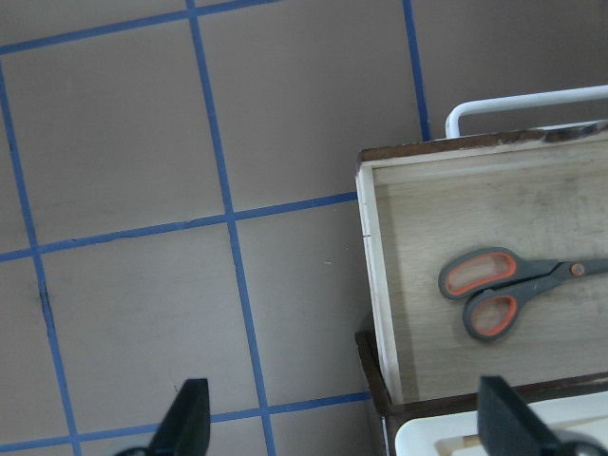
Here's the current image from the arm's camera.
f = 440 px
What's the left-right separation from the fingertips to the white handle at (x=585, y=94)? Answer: 21.9cm right
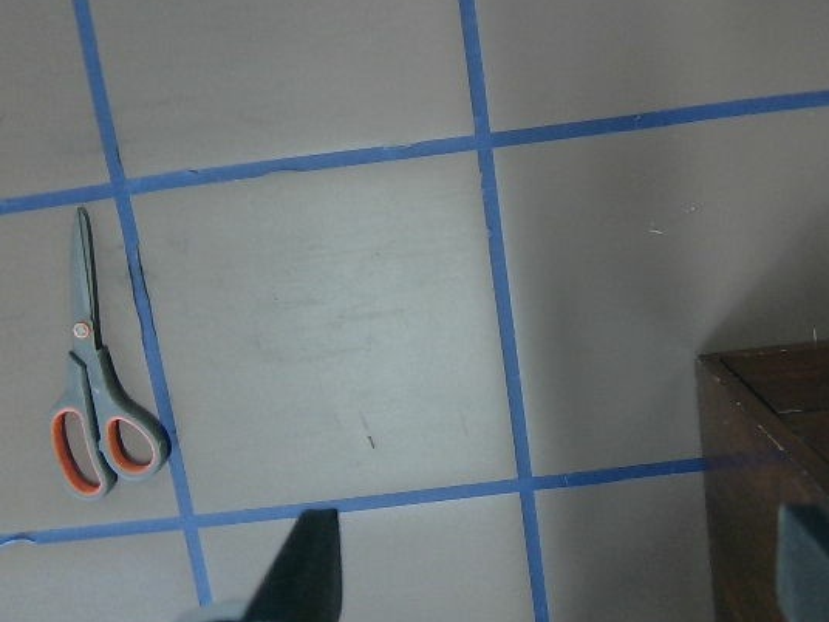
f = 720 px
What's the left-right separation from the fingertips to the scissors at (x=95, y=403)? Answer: 29.0cm left
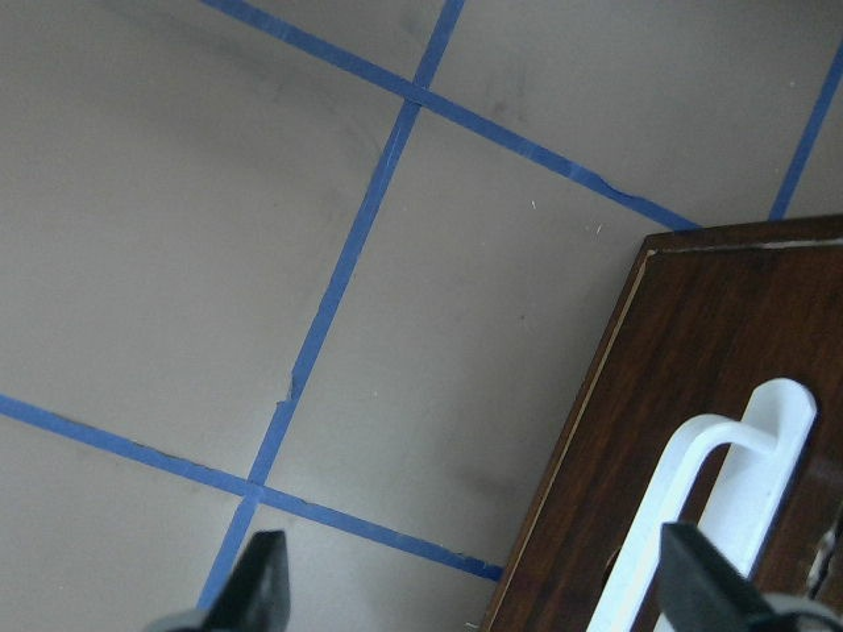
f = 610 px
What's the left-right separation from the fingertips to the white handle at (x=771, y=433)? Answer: 10.9cm right
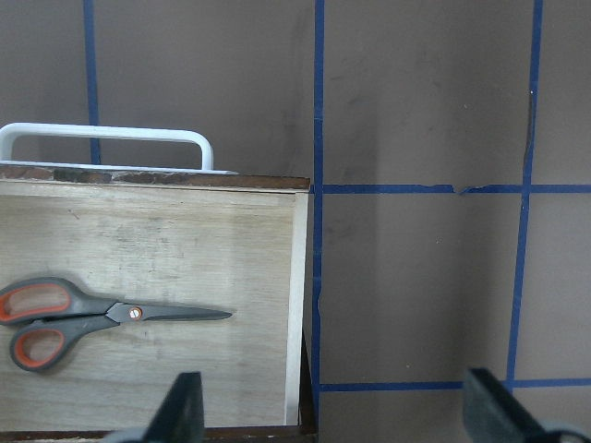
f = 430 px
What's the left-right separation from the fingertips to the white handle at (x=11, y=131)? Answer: 23.1cm left
